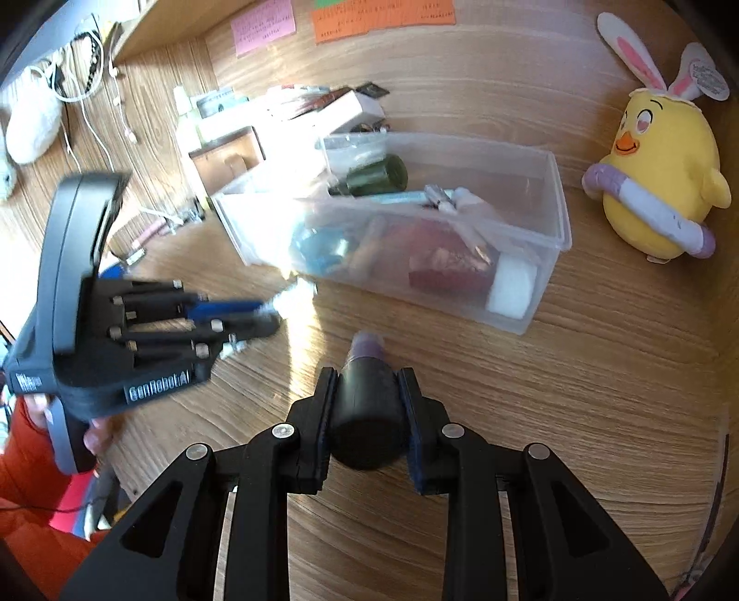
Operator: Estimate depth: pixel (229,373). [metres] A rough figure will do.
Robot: 0.18
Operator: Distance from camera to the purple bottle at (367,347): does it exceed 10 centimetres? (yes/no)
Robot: yes
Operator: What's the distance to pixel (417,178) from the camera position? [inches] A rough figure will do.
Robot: 11
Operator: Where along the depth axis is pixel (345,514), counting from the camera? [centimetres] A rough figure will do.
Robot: 11
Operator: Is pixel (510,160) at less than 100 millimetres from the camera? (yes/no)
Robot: no
